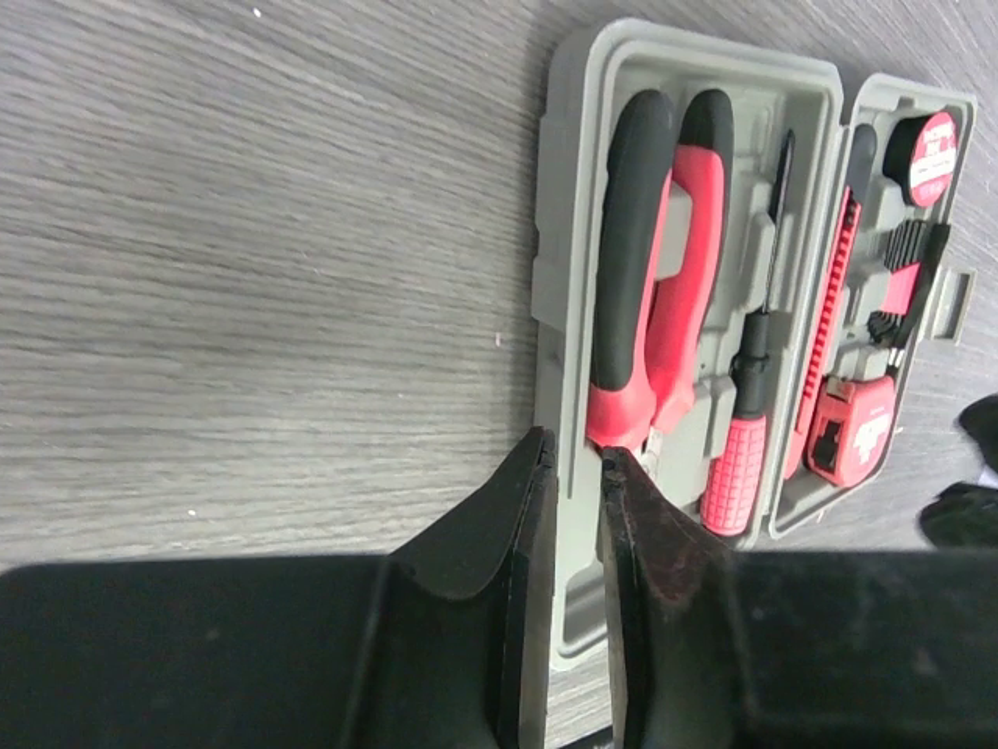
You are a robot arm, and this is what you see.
Input: pointing line of jaws within 0.03 metres of the pliers near x=626, y=422
Write 1 for yes and 0 for no.
Output: 0
Input: Looking down the gripper's axis, how far ahead of the tips is the pliers near x=626, y=422?
Output: 0.041 metres
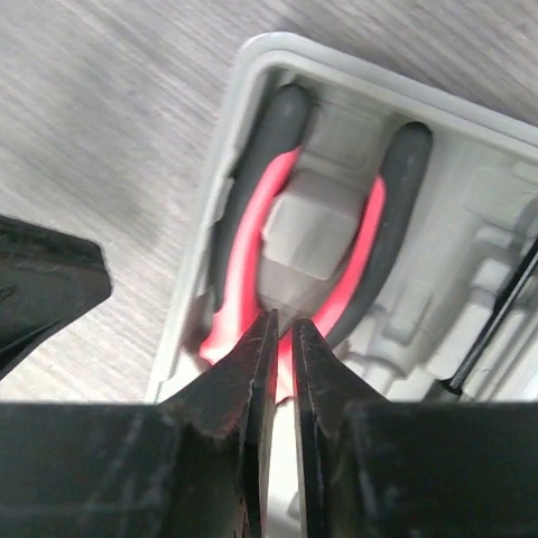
Input: pointing line of jaws within 0.048 metres of the pliers near x=271, y=151
Write 1 for yes and 0 for no.
Output: 1
Input: Looking down the gripper's axis, how far ahead of the tips is the pliers near x=271, y=151?
Output: 0.037 metres
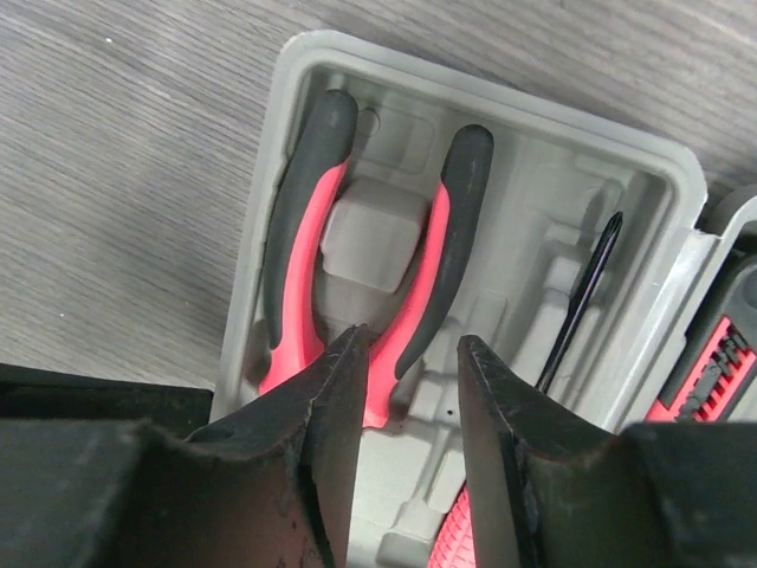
Input: pointing line of jaws within 0.03 metres of the pliers near x=319, y=160
Write 1 for yes and 0 for no.
Output: 0
Input: Looking down the gripper's axis, how far ahead of the tips is the pliers near x=319, y=160?
Output: 0.035 metres
